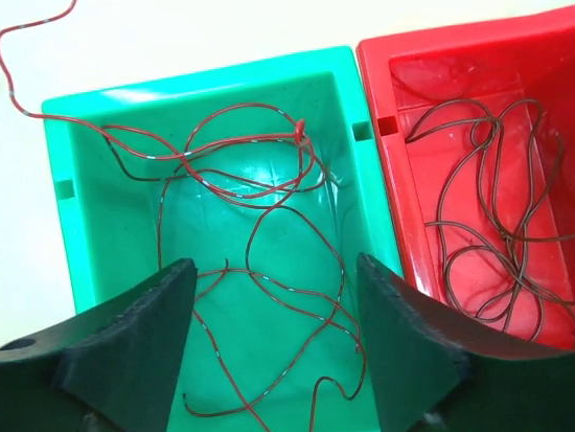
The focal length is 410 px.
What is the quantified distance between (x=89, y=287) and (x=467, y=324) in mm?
124

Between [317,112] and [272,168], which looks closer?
[317,112]

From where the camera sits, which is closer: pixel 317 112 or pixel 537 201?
pixel 317 112

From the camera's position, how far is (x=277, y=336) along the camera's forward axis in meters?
0.222

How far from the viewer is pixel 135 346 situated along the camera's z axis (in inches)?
3.64

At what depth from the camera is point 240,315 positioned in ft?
0.732

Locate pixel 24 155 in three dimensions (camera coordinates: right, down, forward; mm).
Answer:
(-146, -34, 228)

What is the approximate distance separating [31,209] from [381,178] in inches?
7.49

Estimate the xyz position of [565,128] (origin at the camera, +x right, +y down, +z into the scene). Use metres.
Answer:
(0.139, -0.044, 0.203)

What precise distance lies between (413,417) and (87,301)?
115mm

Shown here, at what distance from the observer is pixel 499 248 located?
0.740ft

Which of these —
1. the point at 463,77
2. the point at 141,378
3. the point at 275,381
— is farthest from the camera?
the point at 275,381

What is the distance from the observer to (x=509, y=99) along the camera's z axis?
224 mm

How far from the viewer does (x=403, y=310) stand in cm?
9.3

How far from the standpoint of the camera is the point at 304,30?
0.234 metres

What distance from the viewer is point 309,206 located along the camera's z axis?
226 mm

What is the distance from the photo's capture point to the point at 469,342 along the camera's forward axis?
72mm

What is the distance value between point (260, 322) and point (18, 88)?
0.188 m

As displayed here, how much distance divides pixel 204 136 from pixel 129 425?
0.130 meters

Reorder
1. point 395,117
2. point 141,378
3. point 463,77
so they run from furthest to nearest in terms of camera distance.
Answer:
point 463,77 → point 395,117 → point 141,378

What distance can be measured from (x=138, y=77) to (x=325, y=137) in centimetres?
11.4

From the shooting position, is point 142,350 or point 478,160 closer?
point 142,350

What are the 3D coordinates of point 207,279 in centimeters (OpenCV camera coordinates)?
(-4.3, 3.4, 22.4)
